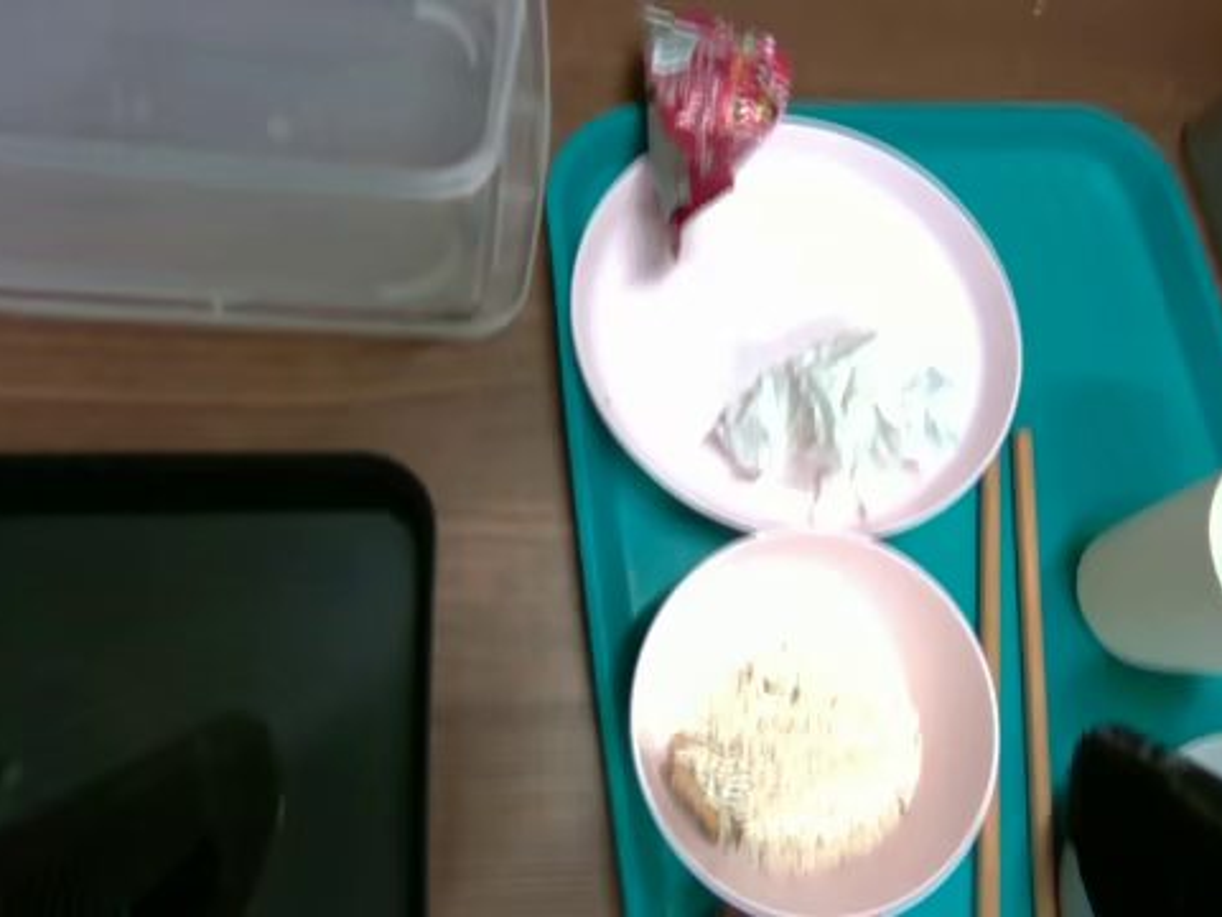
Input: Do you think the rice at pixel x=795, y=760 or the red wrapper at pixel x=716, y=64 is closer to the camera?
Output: The rice
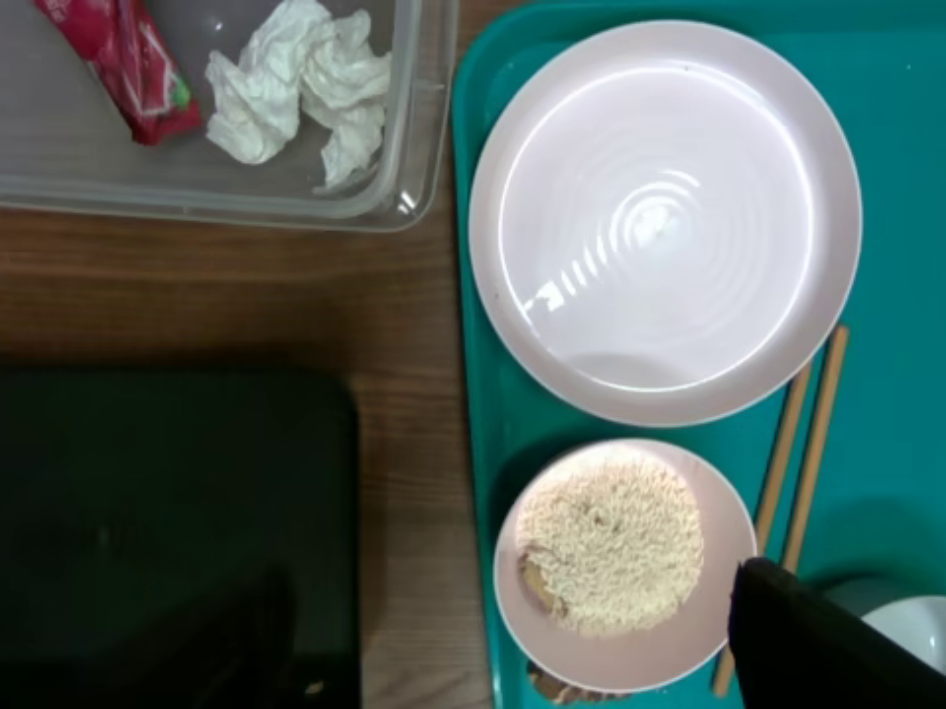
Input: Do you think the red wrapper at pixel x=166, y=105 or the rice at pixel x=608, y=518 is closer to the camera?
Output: The red wrapper
